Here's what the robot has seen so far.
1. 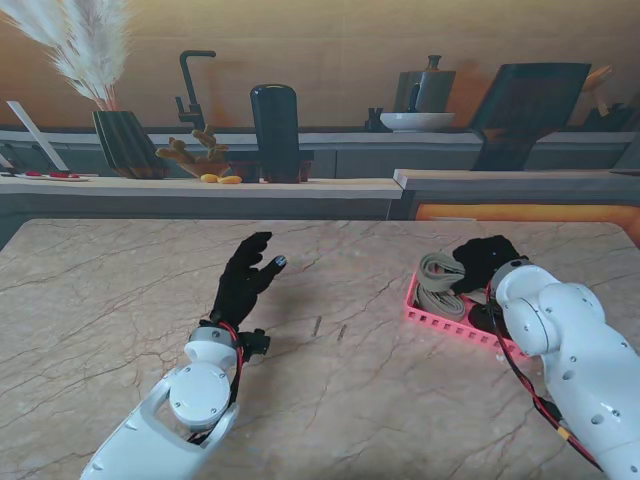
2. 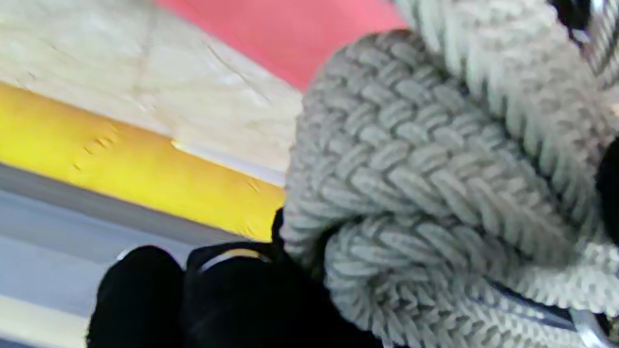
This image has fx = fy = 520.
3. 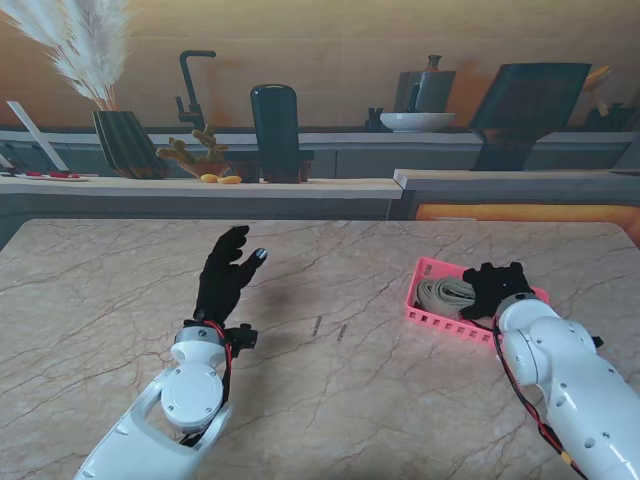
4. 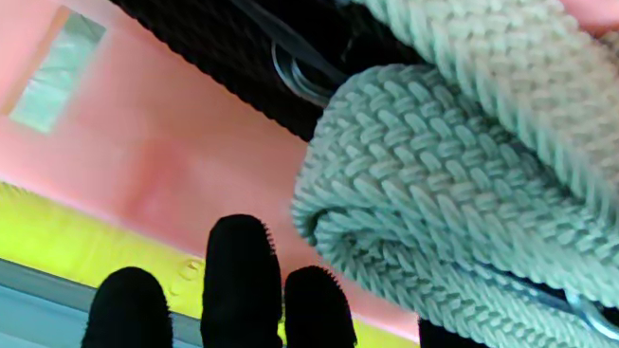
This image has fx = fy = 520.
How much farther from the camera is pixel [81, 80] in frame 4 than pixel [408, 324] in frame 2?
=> 5 cm
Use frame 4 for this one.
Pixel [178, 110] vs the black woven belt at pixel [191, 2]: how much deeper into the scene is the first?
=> ~3 cm
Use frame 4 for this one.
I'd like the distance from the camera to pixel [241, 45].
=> ~13 cm
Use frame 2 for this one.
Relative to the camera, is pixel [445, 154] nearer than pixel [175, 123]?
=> Yes
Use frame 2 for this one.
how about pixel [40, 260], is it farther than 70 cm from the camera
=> No
